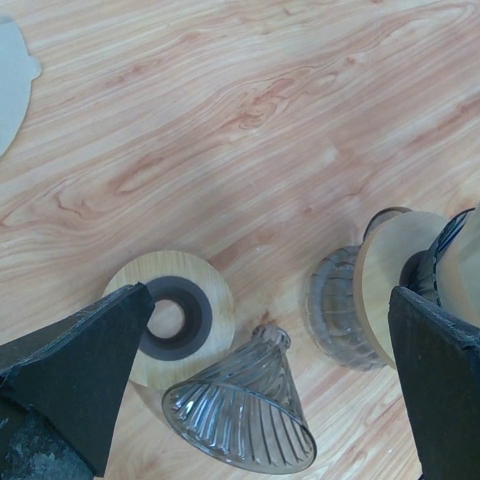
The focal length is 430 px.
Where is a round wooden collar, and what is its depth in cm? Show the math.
Pixel: (402, 237)
Opposite edges: (367, 338), (412, 211)
Size in the image = √((412 - 367)² + (338 - 211)²) = 135 px
Physical size ≈ 9.8 cm
Depth = focal length · physical size / size in the image = 430 · 9.8 / 135 = 31.2 cm
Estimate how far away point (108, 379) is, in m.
0.118
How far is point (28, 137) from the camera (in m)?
0.323
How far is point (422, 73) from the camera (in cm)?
50.2
